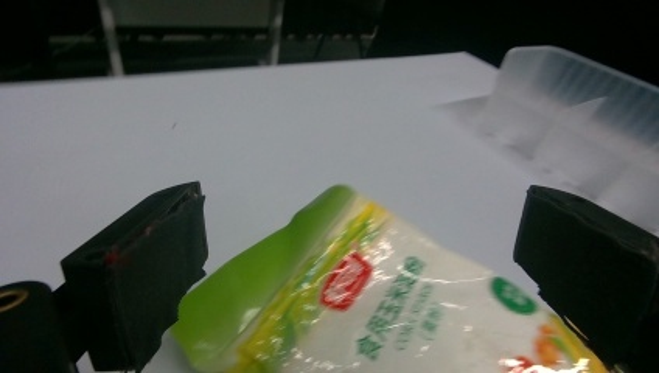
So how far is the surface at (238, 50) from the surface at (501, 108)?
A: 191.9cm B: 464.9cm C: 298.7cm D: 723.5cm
A
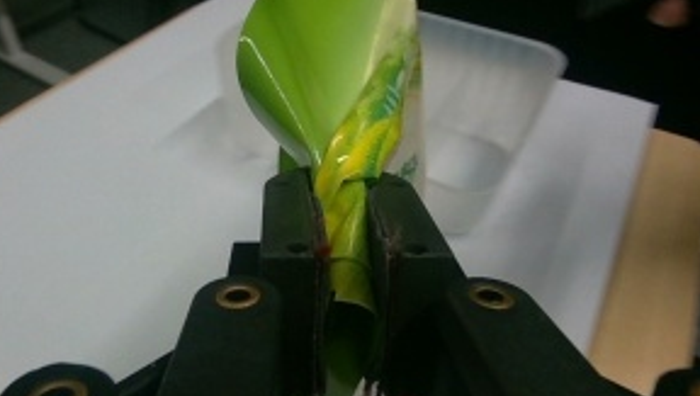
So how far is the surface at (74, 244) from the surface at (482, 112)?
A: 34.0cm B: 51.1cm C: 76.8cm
A
